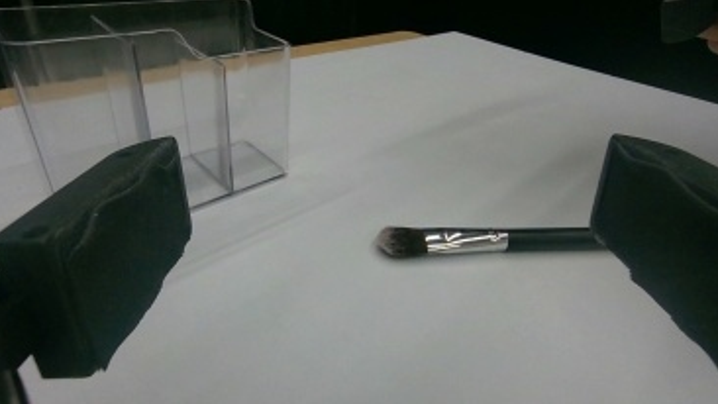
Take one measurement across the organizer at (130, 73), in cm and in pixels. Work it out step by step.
Actual span ≈ 12.2 cm
Opposite edges: (27, 111), (287, 98)
Span in pixels = √((287 − 27)² + (111 − 98)²) = 260 px
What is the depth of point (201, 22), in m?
0.25
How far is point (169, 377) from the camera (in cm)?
15.4
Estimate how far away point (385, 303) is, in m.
0.20
